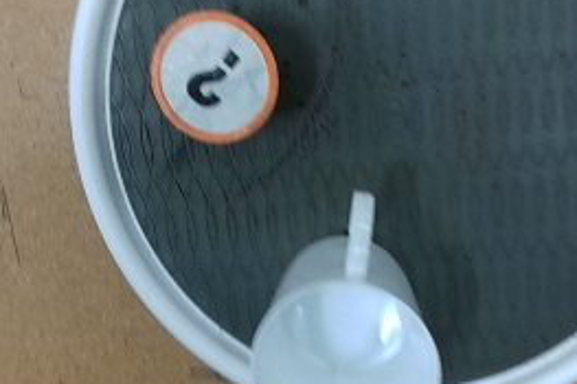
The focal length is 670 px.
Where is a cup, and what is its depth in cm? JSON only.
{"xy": [347, 363], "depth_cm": 32.1}
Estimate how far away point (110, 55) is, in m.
0.312
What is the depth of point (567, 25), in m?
0.300
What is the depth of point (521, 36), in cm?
30.3
